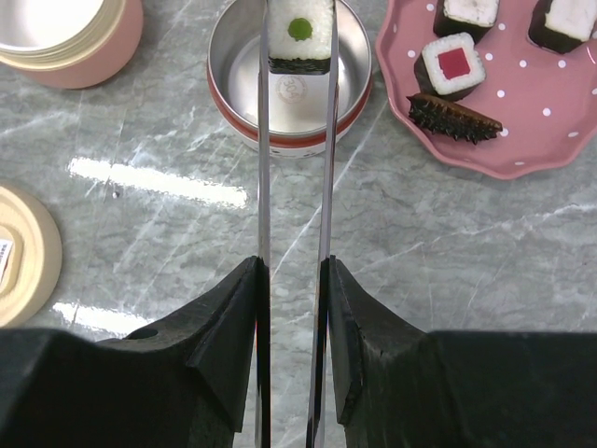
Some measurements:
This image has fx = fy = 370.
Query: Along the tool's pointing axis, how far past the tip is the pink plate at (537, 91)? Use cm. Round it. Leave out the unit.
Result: 20
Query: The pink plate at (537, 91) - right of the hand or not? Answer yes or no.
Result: yes
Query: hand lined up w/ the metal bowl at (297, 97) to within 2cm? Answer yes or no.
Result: no
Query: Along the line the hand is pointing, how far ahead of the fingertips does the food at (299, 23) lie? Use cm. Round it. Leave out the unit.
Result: 12
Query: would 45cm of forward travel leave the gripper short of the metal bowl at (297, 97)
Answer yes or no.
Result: no
